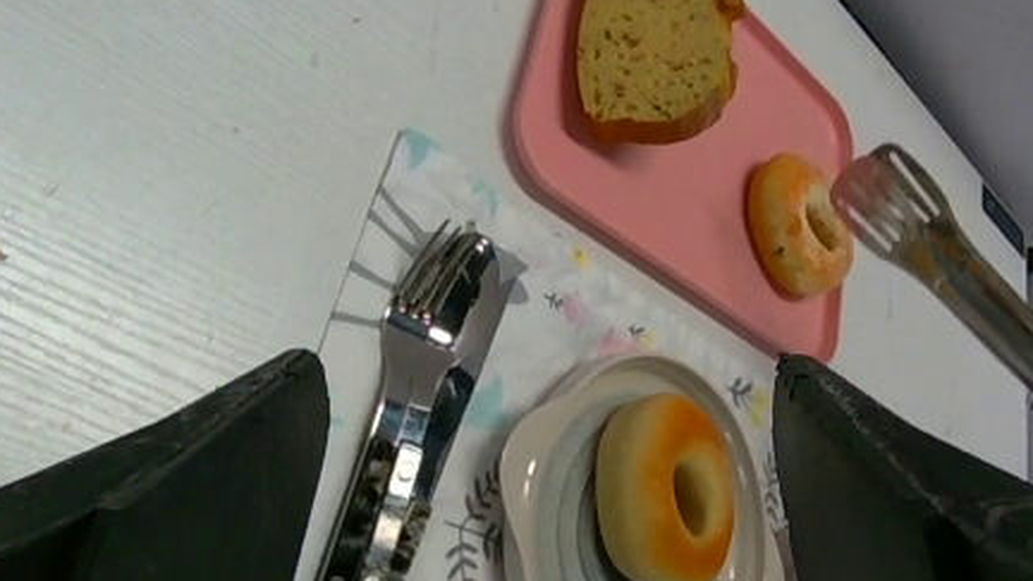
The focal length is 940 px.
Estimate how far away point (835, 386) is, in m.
0.12
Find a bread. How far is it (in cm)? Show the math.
Pixel: (658, 10)
Endpoints: (577, 40), (729, 54)
Span in pixels = √((729 - 577)² + (54 - 40)²) = 153 px
Actual span ≈ 8.3 cm
Distance = focal length · actual span / span in pixels = 940 · 8.3 / 153 = 51.0 cm
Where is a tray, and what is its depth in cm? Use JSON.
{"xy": [663, 202], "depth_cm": 55.9}
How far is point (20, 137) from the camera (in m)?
0.32
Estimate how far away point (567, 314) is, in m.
0.49
